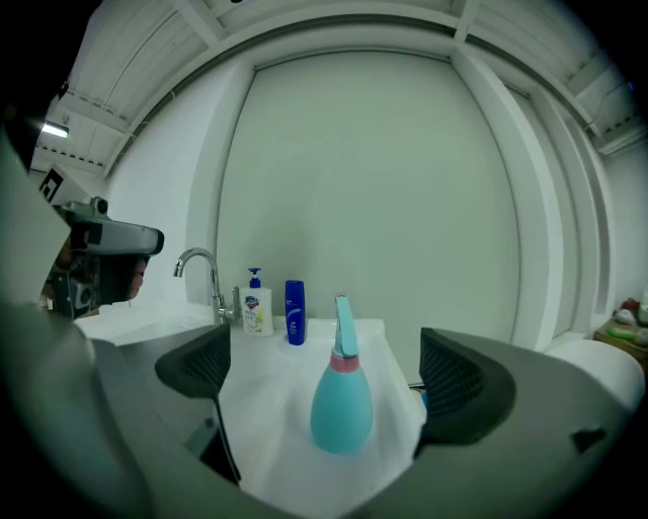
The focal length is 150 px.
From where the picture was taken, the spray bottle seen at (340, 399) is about 12.8 centimetres away.
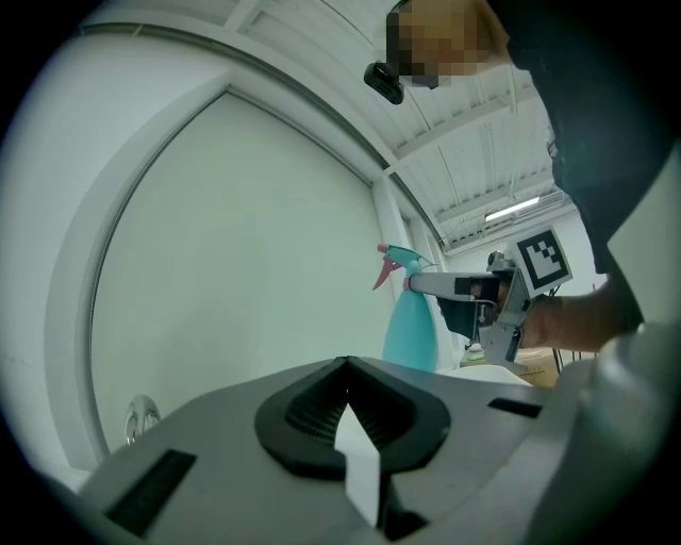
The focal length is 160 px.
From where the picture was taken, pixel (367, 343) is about 83.4 centimetres away.
